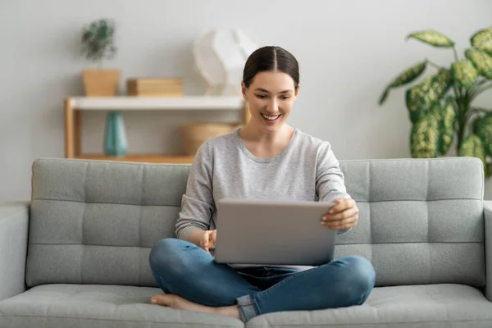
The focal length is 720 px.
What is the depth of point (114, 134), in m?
4.070
